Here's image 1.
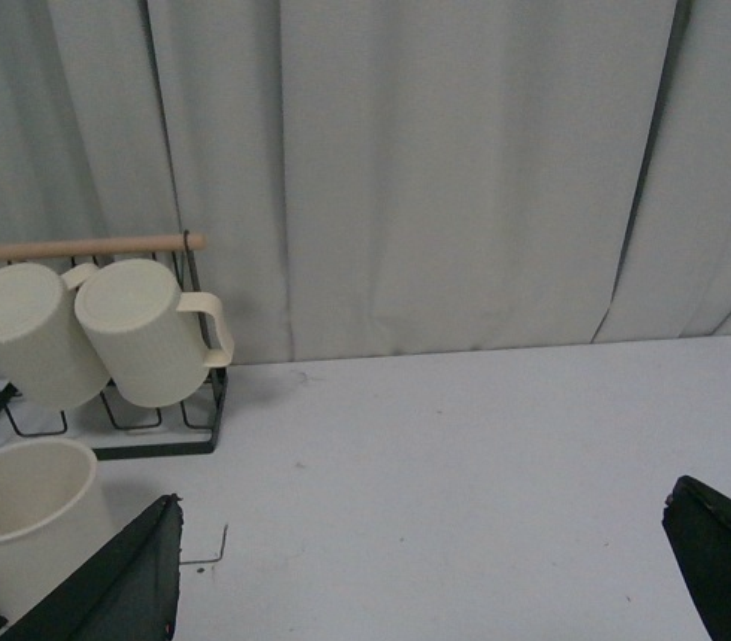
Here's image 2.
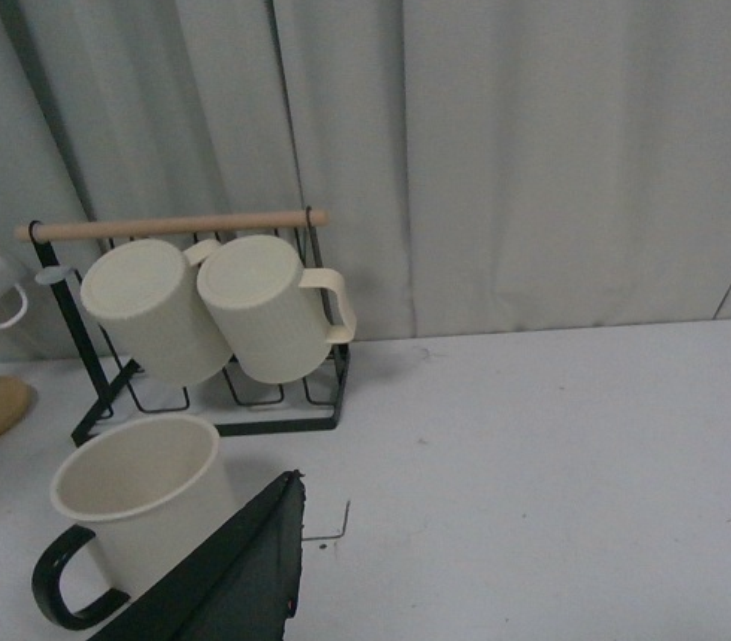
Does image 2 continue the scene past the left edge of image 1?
yes
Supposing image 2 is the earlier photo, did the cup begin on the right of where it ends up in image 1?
yes
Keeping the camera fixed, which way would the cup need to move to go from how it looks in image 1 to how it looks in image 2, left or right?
right
